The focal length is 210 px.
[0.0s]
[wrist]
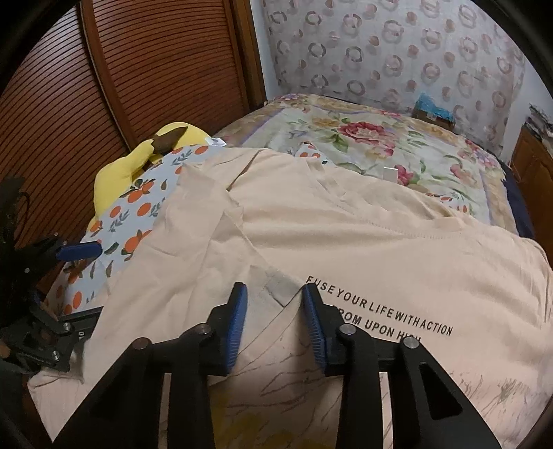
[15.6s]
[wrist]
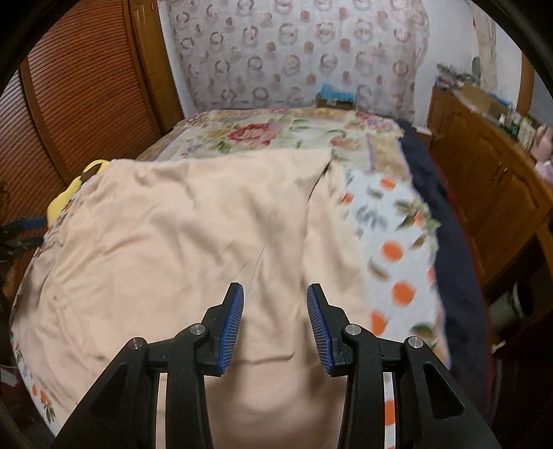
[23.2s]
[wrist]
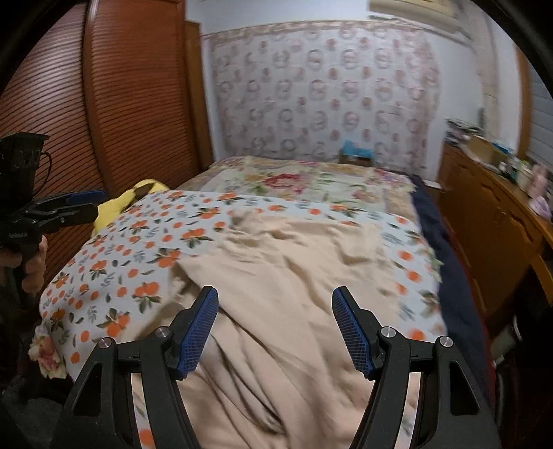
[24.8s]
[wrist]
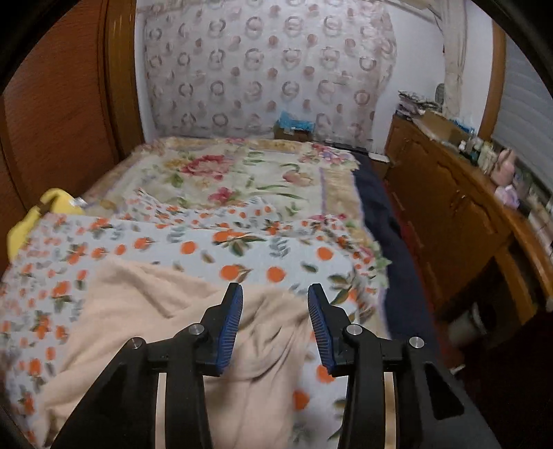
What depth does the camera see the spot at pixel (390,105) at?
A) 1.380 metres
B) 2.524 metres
A)
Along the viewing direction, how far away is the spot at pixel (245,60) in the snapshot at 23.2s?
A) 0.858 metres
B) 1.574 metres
B)
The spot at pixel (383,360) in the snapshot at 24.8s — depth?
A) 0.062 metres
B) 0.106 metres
A)
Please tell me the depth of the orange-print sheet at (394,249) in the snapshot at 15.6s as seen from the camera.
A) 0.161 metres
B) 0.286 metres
A)
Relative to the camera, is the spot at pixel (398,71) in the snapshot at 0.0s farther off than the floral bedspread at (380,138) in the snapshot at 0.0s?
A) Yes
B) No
A)
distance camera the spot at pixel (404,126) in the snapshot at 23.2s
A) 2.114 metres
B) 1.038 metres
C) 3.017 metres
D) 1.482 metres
D)
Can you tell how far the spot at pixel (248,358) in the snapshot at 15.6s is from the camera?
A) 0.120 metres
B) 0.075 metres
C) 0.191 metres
A)
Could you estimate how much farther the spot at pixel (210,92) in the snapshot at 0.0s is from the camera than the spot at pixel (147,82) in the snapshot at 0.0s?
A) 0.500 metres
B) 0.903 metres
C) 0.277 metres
C)
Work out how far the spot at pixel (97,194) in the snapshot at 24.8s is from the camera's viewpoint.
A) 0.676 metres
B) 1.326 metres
A)
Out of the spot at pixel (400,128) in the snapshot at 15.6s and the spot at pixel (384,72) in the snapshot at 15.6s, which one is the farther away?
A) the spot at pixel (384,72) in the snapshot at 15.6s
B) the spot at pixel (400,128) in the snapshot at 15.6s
A)
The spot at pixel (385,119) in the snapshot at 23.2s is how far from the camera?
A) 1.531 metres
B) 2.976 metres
A)
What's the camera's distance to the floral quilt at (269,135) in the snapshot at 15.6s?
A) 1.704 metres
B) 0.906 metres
B)
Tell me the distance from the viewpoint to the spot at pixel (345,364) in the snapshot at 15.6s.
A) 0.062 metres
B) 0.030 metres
A)
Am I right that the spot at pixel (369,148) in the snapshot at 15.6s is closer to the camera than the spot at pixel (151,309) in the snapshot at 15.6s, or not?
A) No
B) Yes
A)
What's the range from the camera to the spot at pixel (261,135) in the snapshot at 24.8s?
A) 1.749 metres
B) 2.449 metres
A)
